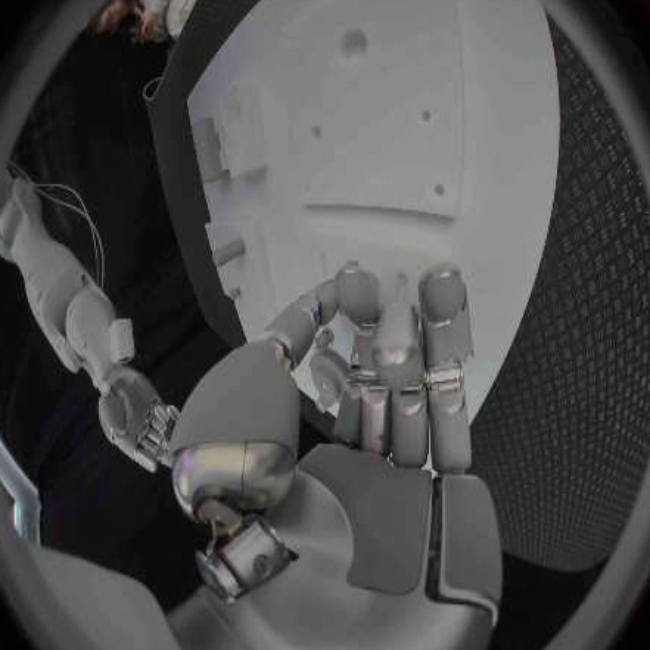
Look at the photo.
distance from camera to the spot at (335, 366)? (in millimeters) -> Depth: 215 mm.
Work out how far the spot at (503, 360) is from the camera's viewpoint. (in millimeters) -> Its depth is about 105 mm.
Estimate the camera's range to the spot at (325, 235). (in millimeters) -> The camera is 147 mm from the spot at (325, 235).
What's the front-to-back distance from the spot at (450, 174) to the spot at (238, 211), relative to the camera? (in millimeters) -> 139 mm farther.
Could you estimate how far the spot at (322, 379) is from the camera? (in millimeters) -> It's roughly 234 mm from the lens.
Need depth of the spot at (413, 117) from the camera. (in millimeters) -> About 78 mm.
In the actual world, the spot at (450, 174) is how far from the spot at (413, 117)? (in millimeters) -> Somewhere around 31 mm.
